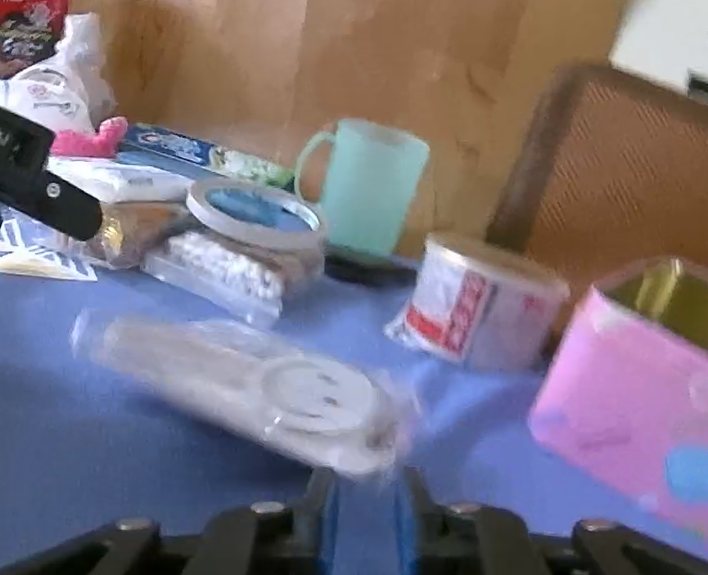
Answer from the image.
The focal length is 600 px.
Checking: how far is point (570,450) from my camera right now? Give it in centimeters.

24.3 centimeters from the camera.

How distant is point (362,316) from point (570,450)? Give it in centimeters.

The distance is about 14.7 centimeters.

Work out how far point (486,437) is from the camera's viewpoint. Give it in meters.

I'd say 0.247 meters.

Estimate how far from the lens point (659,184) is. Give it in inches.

Somewhere near 18.9 inches.

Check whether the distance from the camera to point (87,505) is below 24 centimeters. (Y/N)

Y

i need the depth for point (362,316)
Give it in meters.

Its depth is about 0.348 meters.

